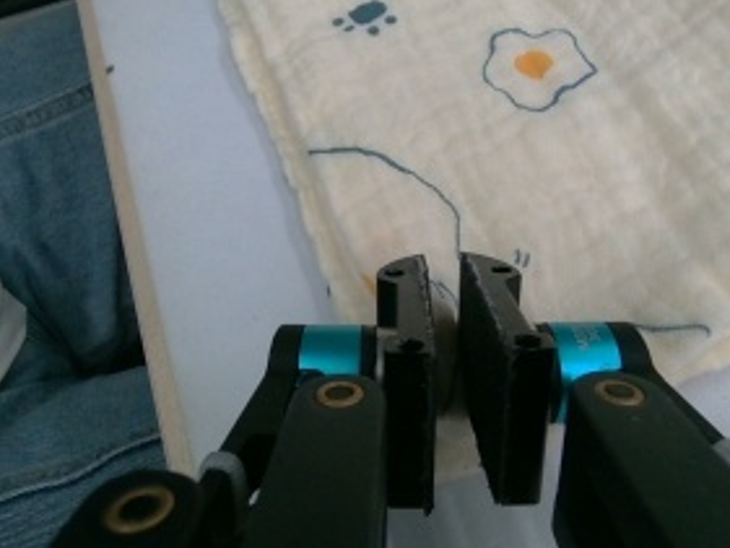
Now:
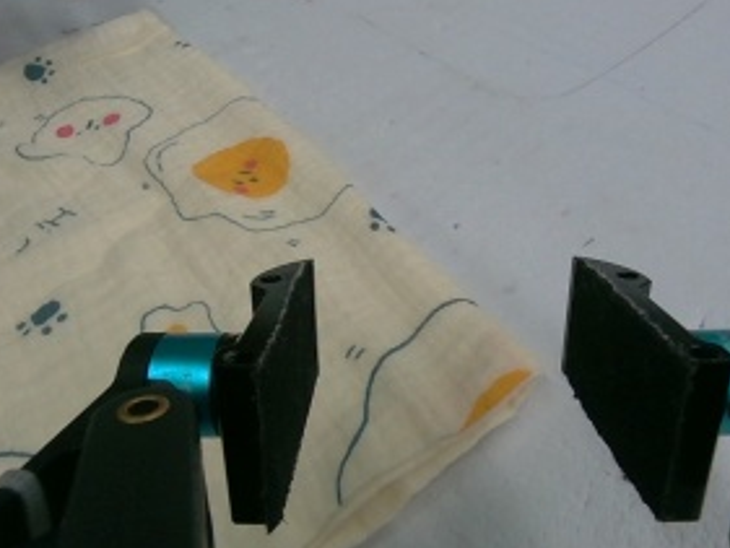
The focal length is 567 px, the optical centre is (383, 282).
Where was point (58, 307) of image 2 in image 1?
[384, 9]
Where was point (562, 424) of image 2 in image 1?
out of view
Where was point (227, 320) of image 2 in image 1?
[599, 55]
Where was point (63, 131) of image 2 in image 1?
out of view
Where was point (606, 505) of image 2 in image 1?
out of view
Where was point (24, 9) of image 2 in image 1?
out of view
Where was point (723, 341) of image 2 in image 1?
on the gripper
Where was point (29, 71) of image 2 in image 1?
out of view
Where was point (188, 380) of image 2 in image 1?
on the gripper
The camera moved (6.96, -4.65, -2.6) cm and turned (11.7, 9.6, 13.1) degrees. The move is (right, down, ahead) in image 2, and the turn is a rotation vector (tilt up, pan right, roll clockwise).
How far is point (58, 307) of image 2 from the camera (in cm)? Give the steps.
In image 1: (384, 9)
Lens distortion: small
With the camera's turn undone = (384, 9) rotated by (-11.7, -9.6, -13.1) degrees = (245, 153)
Shift in x = 245 - 58 = 187 px
Pixels from centre = 245 - 383 = -138 px
Depth = (focal length * move right - pixels from centre * move ahead) / shift = (567 * 6.96 - (-138) * (-2.6)) / 187 = (3946.32 - 358.8) / 187 = 3587.52 / 187 = 19.2 cm
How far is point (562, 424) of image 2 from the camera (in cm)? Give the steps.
In image 1: out of view, so can't triangulate
Estimated depth: about 15.0 cm
